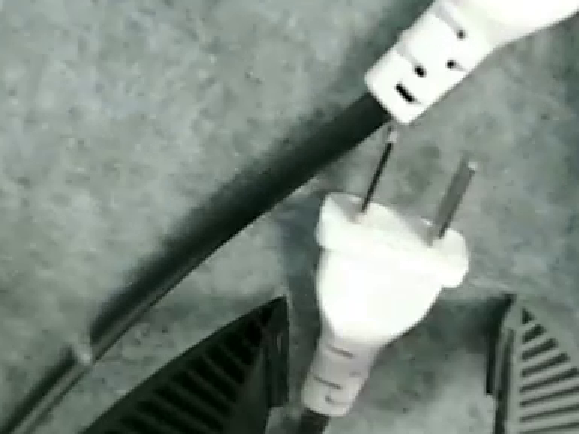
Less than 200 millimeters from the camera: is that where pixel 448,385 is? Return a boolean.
true
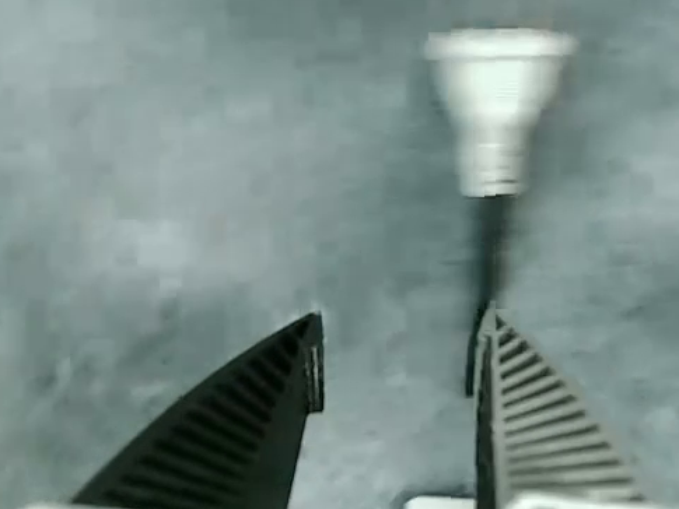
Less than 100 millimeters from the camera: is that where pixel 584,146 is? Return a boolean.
false
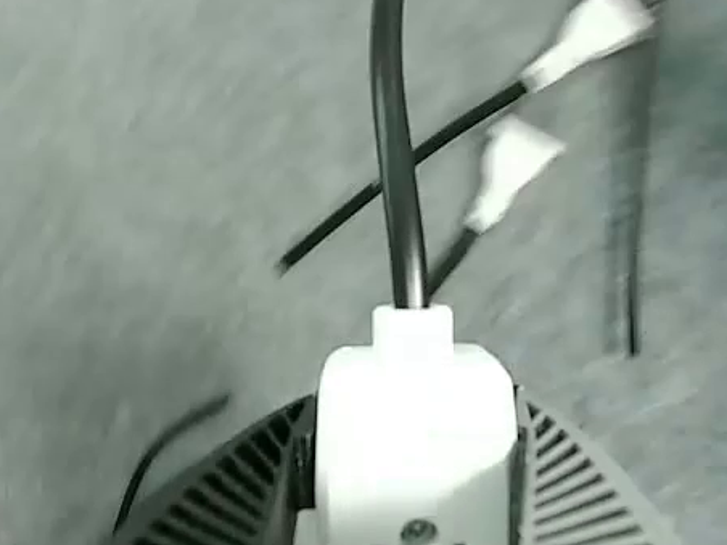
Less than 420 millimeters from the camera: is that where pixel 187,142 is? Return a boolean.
true
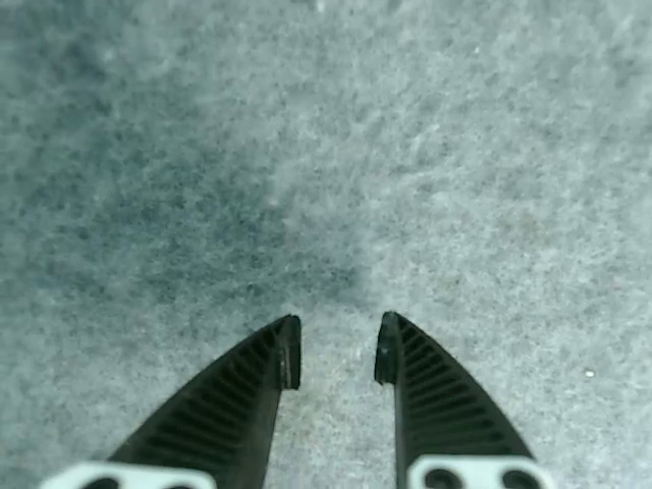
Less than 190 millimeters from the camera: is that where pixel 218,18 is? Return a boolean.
true
